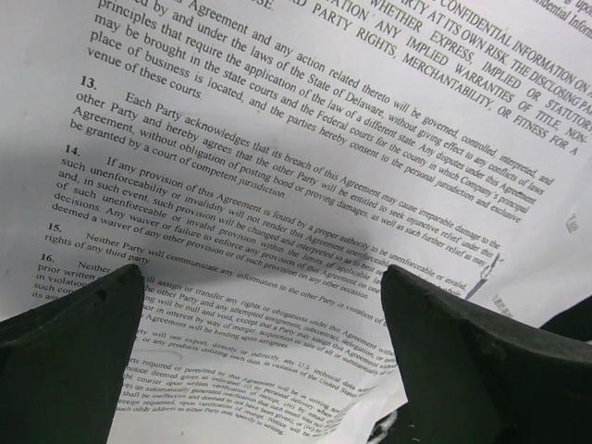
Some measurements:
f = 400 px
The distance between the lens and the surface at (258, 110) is 12.4 cm.
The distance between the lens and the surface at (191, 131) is 12.3 cm.
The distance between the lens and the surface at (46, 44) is 10.1 cm.
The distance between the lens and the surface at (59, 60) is 10.4 cm.
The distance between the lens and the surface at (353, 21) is 11.8 cm.
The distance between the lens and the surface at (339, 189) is 14.5 cm.
